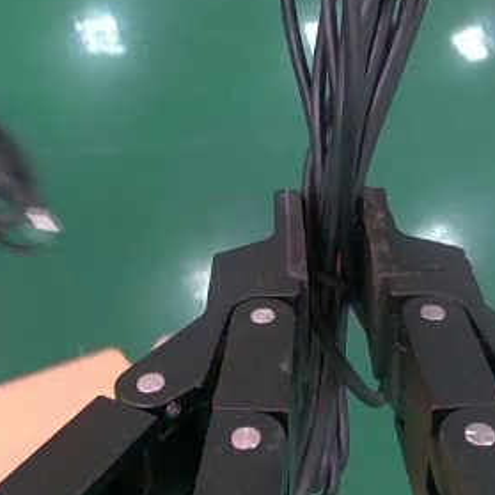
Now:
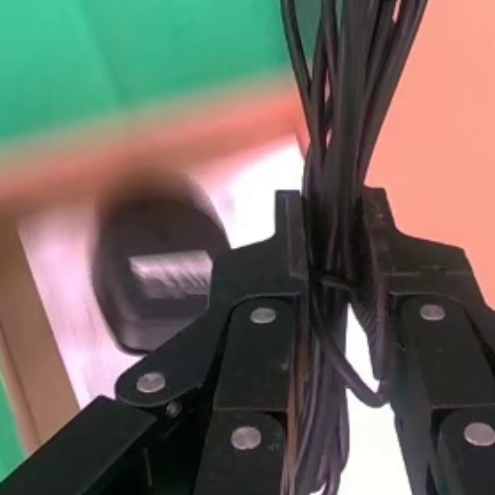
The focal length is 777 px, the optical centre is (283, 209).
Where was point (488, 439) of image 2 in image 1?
on the gripper
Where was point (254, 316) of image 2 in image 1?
on the gripper
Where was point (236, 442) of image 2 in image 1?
on the gripper
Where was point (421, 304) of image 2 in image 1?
on the gripper
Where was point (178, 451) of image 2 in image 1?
on the gripper
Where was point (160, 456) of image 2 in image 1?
on the gripper
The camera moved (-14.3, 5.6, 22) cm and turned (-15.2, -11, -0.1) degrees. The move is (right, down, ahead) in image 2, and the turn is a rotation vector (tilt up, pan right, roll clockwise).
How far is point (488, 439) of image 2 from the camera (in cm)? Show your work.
In image 1: it moves with the camera, so can't triangulate
Depth by eye ≈ 8.8 cm
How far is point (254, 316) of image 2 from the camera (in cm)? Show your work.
In image 1: it moves with the camera, so can't triangulate
Depth by eye ≈ 11.4 cm
